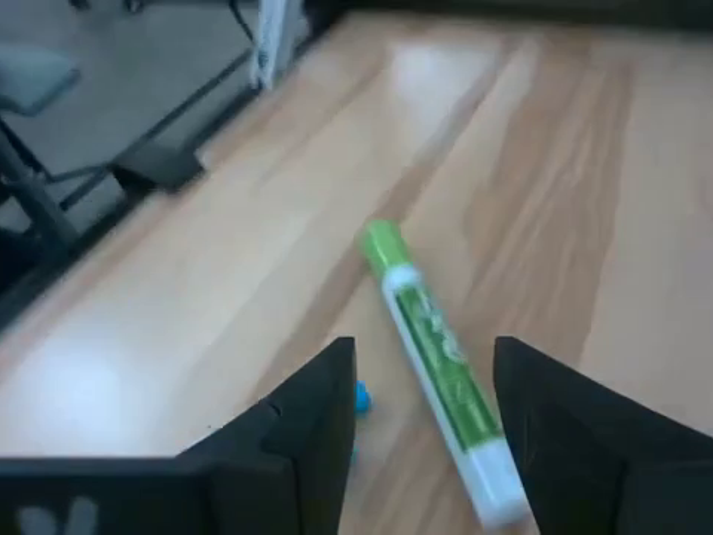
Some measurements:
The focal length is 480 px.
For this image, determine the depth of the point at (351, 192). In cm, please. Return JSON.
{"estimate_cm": 24.5}

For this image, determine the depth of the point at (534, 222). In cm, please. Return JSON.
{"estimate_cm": 20.9}

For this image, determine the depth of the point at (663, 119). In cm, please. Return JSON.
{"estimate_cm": 23.7}

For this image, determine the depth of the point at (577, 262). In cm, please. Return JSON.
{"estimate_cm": 19.2}

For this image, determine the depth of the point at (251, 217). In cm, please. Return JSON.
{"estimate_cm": 24.6}

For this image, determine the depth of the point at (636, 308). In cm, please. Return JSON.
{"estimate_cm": 17.4}

